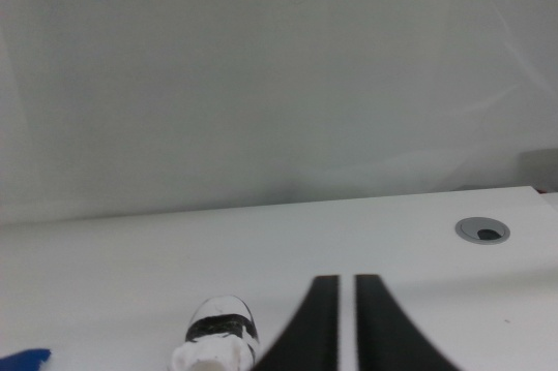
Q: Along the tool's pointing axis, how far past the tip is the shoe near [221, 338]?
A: 127 millimeters
